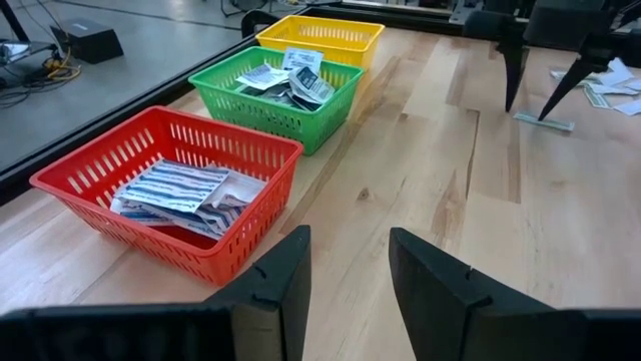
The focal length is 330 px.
Given the gripper's current pointing direction, how far ahead of the fingertips is the red basket @ (167, 134)? Give it in centimetres. No need to be exact. Just the number.
19
Given the gripper's current pointing direction, how far ahead of the fingertips is the white printed packet @ (174, 186)? Give it in centimetres. No need to be exact. Just the number.
13
Given the gripper's current pointing direction, how far ahead of the fingertips is the green basket @ (307, 126)? Give it in centimetres. No need to be exact. Just the number.
21
Looking at the image, does the red basket @ (167, 134) sit to the right of the end effector?
no
In the left-right direction, how far is the white printed packet @ (174, 186) from the fingers? Give it in centimetres. No need to be exact. Just the number. Count right as positive.
-12
I need to center on the green basket @ (307, 126). Shift left or right?
left
